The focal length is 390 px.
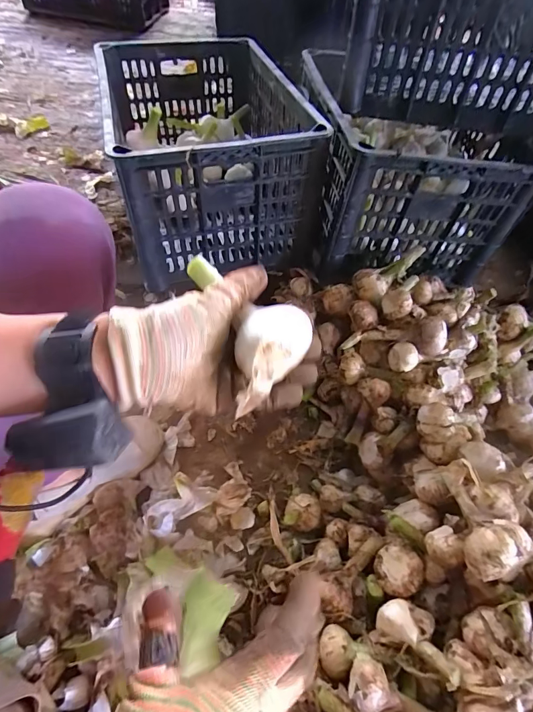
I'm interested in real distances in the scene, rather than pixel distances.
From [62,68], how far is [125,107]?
0.470 metres

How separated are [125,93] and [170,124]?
93 mm

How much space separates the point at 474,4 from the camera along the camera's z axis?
1.610ft

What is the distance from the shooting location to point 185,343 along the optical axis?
0.255 metres

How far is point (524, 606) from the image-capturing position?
1.210 ft

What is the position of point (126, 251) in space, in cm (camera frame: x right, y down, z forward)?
(-25.6, -19.1, 70.6)

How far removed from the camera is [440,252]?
2.096 feet

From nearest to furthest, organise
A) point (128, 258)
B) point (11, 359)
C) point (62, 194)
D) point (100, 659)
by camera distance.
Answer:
point (11, 359), point (62, 194), point (100, 659), point (128, 258)

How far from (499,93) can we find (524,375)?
433 millimetres

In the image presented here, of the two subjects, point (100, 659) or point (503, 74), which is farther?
point (503, 74)

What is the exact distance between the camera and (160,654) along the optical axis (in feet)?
0.703

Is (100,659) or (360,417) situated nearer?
(100,659)

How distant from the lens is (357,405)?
1.963ft

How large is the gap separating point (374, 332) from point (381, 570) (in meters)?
0.306

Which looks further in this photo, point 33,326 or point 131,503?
point 131,503

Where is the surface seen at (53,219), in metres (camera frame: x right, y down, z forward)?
(-0.185, -0.119, 0.334)

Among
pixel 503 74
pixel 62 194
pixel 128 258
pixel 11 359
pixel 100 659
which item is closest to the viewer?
pixel 11 359

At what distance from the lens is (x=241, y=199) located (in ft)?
1.804

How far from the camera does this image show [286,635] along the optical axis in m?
0.226

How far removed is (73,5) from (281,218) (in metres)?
1.123

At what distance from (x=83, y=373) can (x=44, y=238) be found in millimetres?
173

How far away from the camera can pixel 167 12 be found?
4.124 feet

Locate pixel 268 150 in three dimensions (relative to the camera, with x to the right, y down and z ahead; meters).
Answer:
(0.002, -0.268, 0.502)
